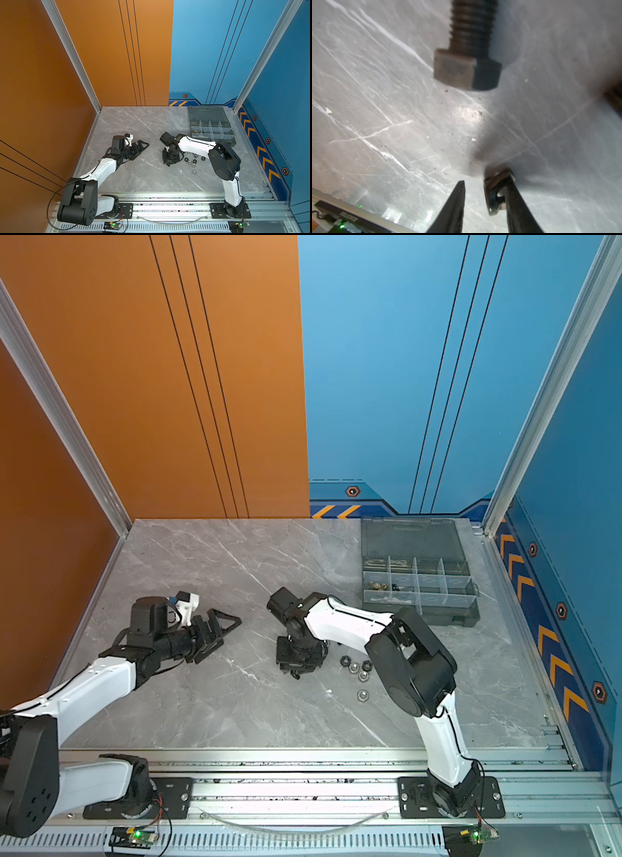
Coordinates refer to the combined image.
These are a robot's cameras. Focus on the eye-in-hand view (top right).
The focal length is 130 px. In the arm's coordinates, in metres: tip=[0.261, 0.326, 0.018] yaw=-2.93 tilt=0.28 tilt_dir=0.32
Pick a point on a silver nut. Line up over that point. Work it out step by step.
Silver nut: at (492, 195)
Spot straight below the gripper: (486, 189)
Error right in the picture ≈ 0.005 m
Error up in the picture ≈ -0.001 m
Picture right, in the arm's axes = (cos(yaw), sin(yaw)) = (cos(-2.93), sin(-2.93)) = (-0.978, -0.210)
Picture up, in the arm's axes = (-sin(yaw), cos(yaw)) = (0.210, -0.978)
Move = error right · picture right + error up · picture up = 0.005 · (-0.978, -0.210) + (-0.001) · (0.210, -0.978) = (-0.005, 0.000) m
Goal = tip + move = (0.261, 0.326) + (-0.005, 0.000) = (0.256, 0.326) m
Length of the move = √((-0.005)² + 0.000²) = 0.005 m
Lined up already (within 0.02 m)? 0.005 < 0.02, so yes
